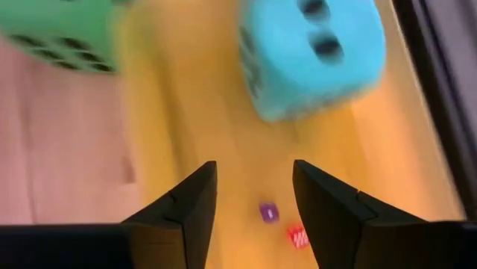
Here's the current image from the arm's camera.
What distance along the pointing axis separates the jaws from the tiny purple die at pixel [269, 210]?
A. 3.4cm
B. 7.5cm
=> B
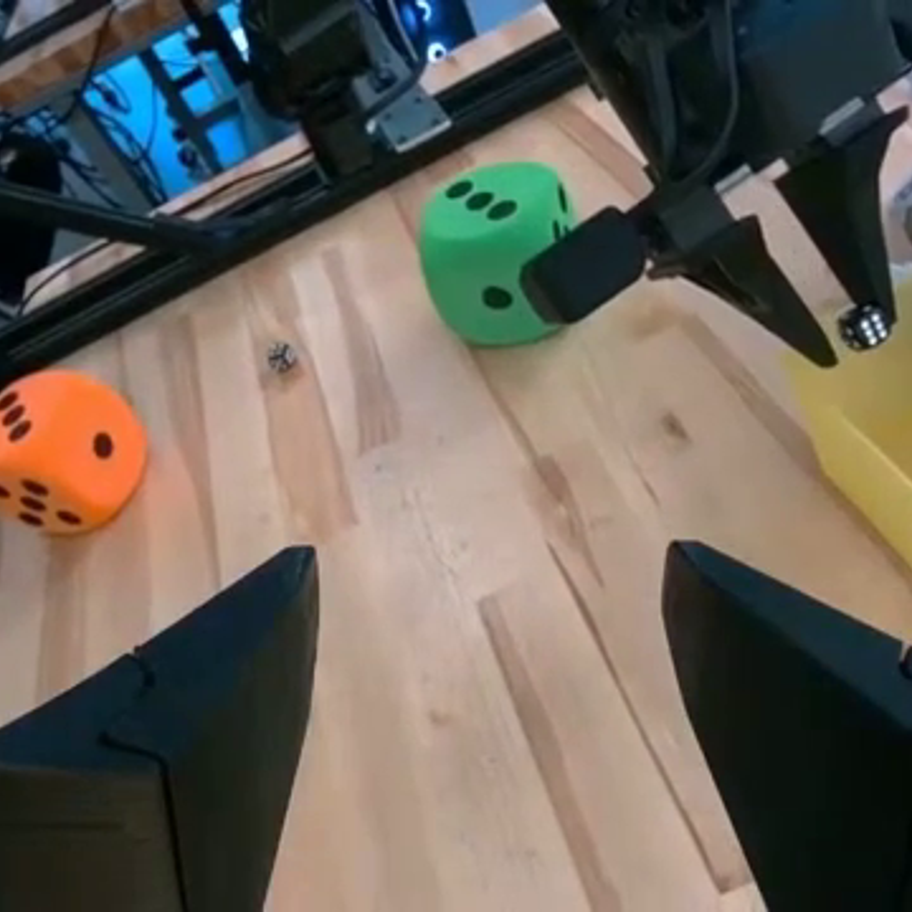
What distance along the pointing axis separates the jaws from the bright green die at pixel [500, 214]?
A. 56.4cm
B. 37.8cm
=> B
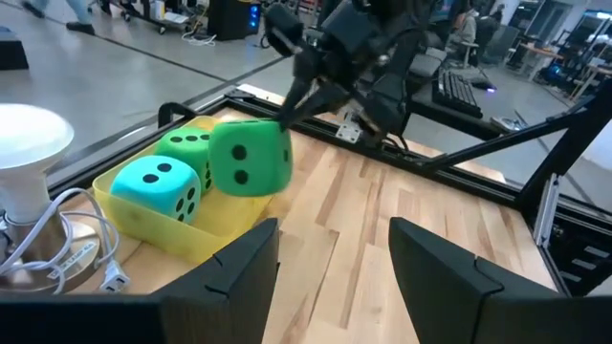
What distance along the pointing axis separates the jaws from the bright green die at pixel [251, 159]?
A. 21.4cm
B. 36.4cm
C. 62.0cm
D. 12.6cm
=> A
